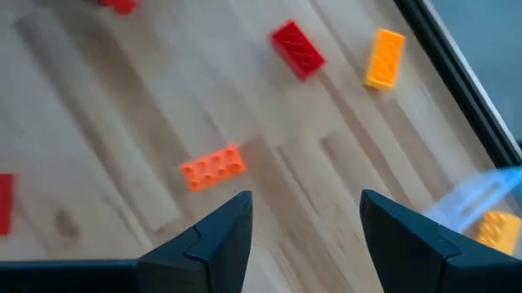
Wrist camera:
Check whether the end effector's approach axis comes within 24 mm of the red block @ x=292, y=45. no
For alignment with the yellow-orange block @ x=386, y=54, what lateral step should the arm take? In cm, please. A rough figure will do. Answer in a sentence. Taken left-right from the claw, the yellow-orange block @ x=386, y=54 is located 11 cm right.
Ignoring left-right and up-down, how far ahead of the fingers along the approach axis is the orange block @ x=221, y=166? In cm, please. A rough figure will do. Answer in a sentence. The approach depth from the fingertips to the orange block @ x=221, y=166 is about 19 cm.
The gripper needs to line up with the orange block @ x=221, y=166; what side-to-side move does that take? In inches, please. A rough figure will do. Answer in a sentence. The left-right offset of the orange block @ x=221, y=166 with respect to the end effector is 3 in left.
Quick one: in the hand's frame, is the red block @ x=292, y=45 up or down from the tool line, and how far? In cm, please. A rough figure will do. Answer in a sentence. For the arm to point straight at the red block @ x=292, y=45, its up/down shift in the end effector's frame is 6 cm up.
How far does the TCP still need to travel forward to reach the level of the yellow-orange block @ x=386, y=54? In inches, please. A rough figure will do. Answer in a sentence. Looking down the gripper's axis, the fingertips are behind the yellow-orange block @ x=386, y=54 by 10 in.
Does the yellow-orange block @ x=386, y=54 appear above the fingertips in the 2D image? Yes.
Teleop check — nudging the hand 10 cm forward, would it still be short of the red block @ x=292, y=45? yes
